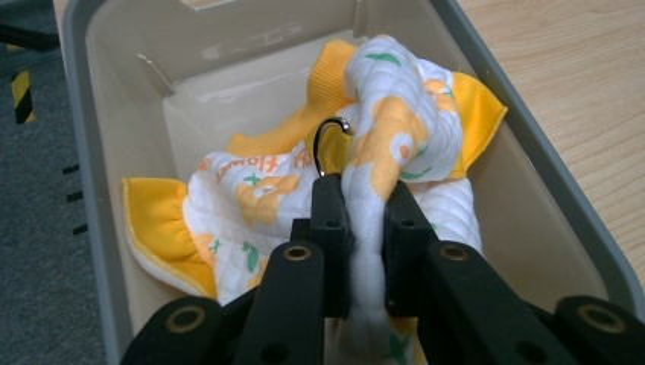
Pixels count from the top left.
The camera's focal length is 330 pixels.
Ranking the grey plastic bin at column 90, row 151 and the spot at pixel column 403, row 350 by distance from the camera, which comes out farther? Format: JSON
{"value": "grey plastic bin at column 90, row 151"}
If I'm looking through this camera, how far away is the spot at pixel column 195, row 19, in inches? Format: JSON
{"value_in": 8.6}
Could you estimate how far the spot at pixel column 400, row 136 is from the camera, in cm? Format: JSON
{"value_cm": 9.4}
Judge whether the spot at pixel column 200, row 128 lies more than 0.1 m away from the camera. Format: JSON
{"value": true}
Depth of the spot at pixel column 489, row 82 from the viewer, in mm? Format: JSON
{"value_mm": 160}
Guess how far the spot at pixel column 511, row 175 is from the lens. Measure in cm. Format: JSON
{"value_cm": 16.2}
